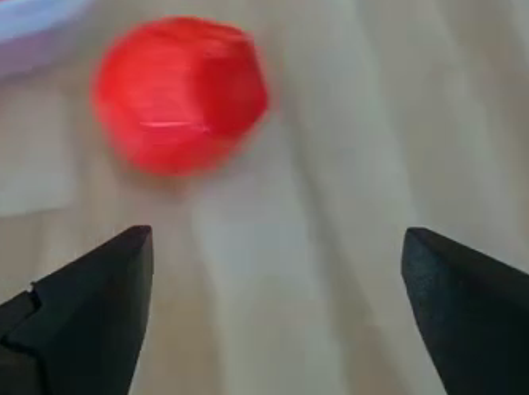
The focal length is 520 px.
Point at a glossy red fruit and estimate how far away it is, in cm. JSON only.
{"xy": [181, 89], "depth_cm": 15.8}
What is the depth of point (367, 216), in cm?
21.2
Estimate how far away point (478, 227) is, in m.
0.219
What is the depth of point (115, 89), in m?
0.170
